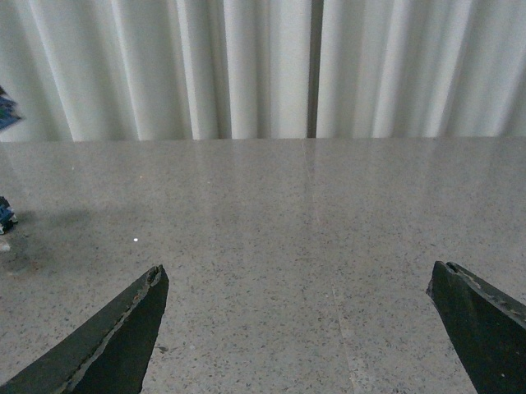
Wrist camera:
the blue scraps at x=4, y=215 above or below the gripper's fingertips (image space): above
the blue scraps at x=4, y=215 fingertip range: 443 mm
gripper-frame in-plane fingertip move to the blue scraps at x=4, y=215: 328 mm left and 146 mm down
